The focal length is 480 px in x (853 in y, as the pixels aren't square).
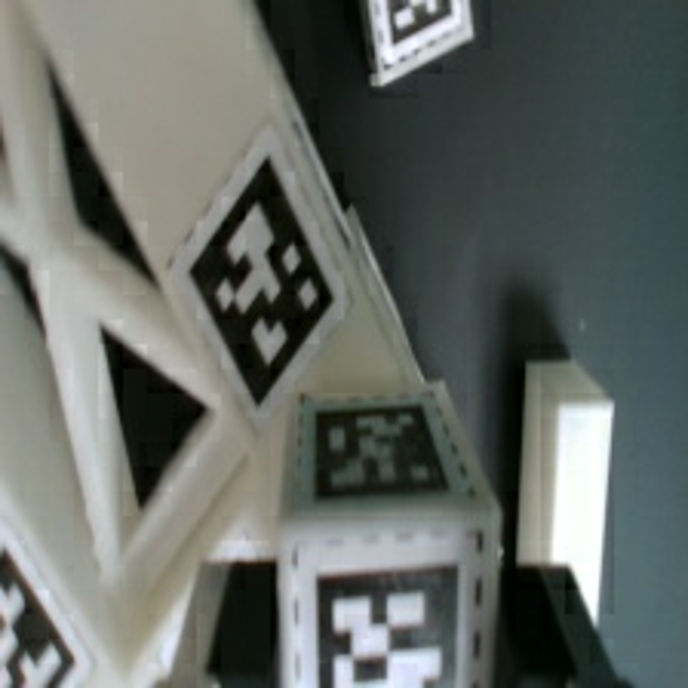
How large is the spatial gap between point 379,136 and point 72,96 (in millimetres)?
122

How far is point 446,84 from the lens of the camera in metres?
0.190

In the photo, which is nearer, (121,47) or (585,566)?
(121,47)

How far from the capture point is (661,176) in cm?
20.1

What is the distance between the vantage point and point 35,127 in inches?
3.99

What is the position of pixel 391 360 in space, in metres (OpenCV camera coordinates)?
(0.009, 0.003, 0.099)

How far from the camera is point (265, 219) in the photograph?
92 mm

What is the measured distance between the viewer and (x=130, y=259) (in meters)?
0.193

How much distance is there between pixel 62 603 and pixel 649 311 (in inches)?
8.71

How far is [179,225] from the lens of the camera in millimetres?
92

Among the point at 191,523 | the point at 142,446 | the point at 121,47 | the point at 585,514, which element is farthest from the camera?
the point at 142,446

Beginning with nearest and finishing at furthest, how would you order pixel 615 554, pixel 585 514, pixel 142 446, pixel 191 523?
1. pixel 191 523
2. pixel 585 514
3. pixel 142 446
4. pixel 615 554

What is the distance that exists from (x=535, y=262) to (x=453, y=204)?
0.126 feet

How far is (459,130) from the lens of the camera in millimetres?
193

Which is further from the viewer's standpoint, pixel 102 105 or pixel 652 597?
pixel 652 597

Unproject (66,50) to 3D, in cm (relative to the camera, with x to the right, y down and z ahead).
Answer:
(-5.0, -2.9, 8.6)

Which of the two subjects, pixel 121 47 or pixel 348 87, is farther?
pixel 348 87

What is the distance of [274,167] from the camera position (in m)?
0.091

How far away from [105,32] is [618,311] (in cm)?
20.2

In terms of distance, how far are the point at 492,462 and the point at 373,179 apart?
8.9 cm

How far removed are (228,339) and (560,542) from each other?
5.72 inches

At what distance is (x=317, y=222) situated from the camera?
93 mm

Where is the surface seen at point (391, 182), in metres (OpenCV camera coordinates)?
(0.017, -0.035, 0.194)
